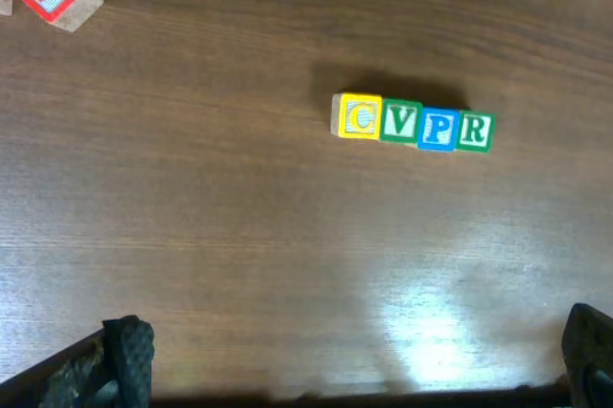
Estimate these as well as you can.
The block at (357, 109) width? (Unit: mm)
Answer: about 34 millimeters
